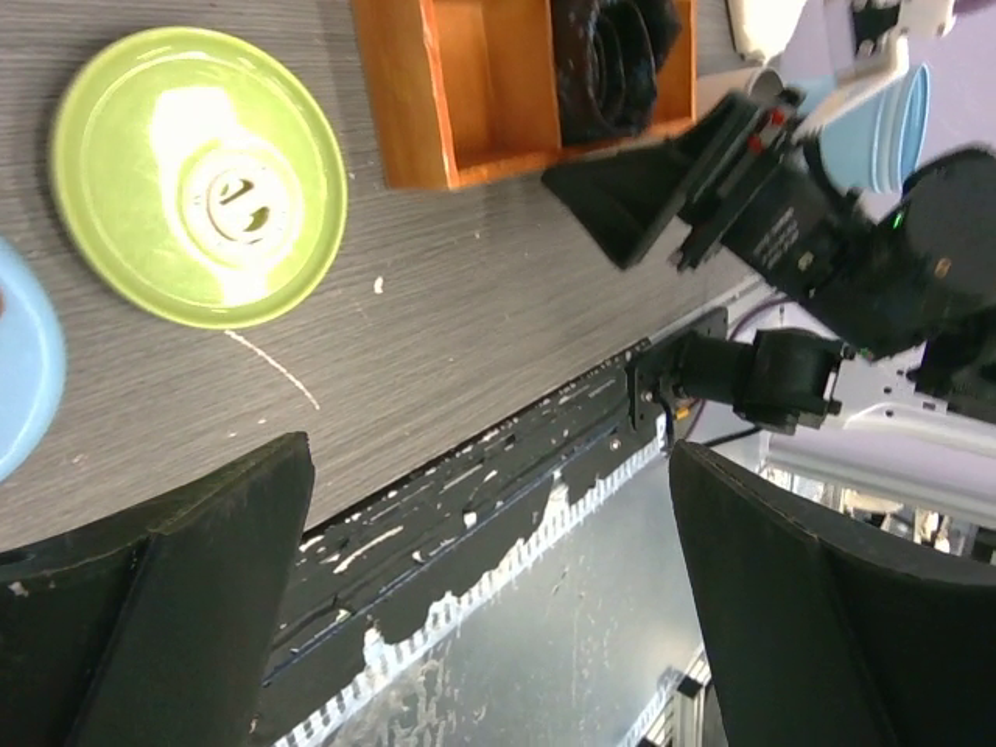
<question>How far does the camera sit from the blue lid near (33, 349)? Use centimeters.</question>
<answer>Its depth is about 20.0 cm.</answer>
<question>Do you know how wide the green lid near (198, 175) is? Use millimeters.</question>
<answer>Just about 113 mm.</answer>
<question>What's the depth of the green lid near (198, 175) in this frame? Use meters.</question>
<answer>I'd estimate 0.240 m.</answer>
